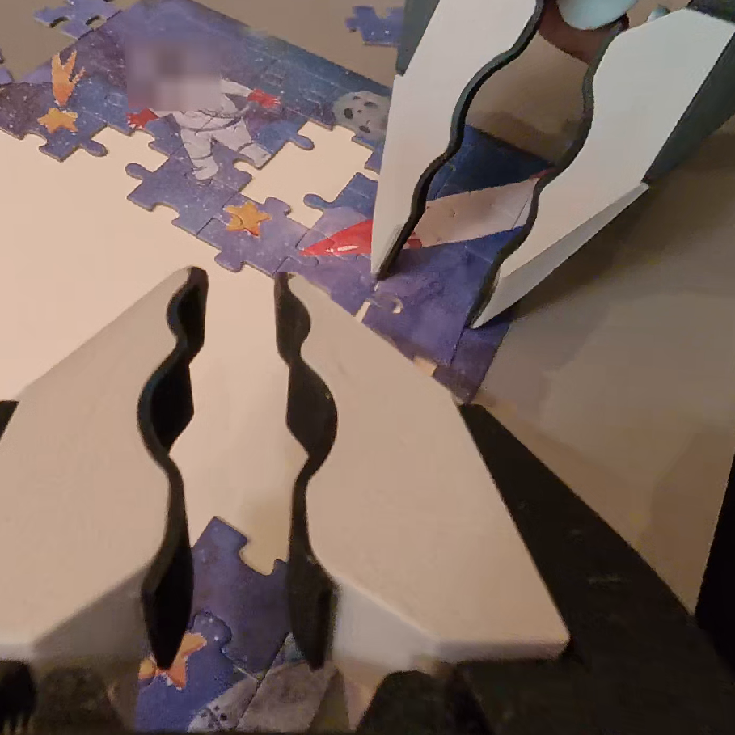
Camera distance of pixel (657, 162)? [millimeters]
About 188 millimeters

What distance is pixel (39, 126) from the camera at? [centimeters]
About 23.1 centimeters

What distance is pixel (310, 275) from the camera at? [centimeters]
About 22.5 centimeters

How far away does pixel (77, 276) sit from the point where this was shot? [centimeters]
About 20.2 centimeters

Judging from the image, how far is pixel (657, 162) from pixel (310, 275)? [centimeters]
About 10.5 centimeters

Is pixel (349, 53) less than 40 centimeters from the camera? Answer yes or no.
Yes

